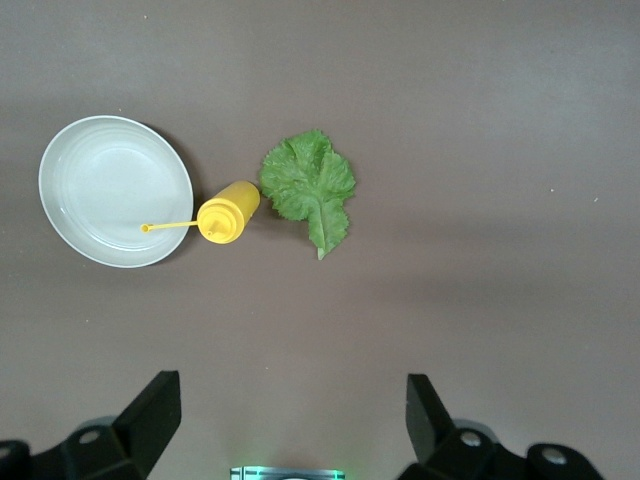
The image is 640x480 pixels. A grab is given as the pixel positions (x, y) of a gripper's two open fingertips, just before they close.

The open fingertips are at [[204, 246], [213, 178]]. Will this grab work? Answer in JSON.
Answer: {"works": true}

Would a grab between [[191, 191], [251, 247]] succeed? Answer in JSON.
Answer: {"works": true}

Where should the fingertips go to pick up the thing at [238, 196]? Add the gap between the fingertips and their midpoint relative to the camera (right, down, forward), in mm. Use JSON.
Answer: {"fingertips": [[214, 185], [218, 246]], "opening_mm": 66, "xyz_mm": [-111, -26, 407]}

